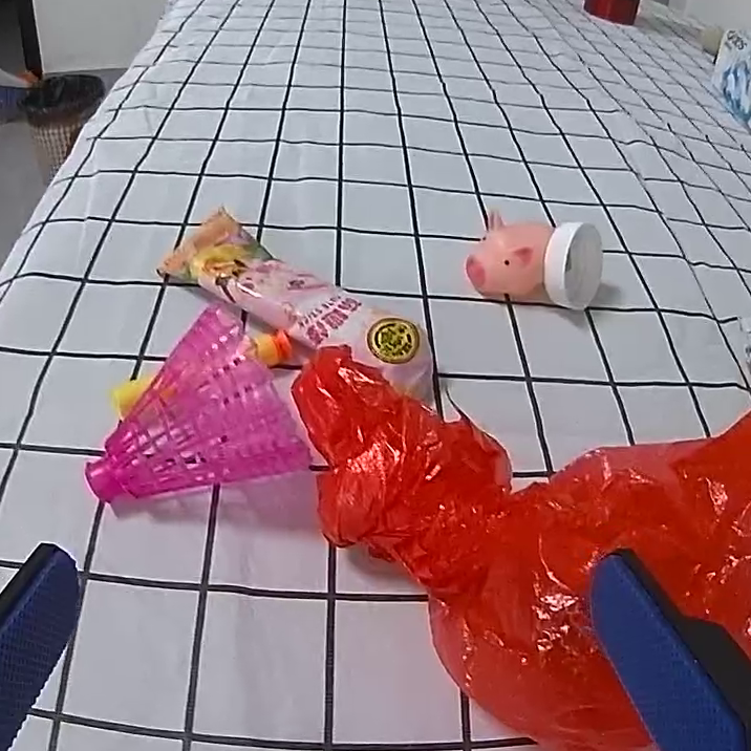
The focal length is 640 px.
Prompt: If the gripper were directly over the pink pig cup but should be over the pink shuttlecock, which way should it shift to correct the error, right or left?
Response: left

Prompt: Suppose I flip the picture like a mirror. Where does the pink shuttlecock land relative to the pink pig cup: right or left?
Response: right

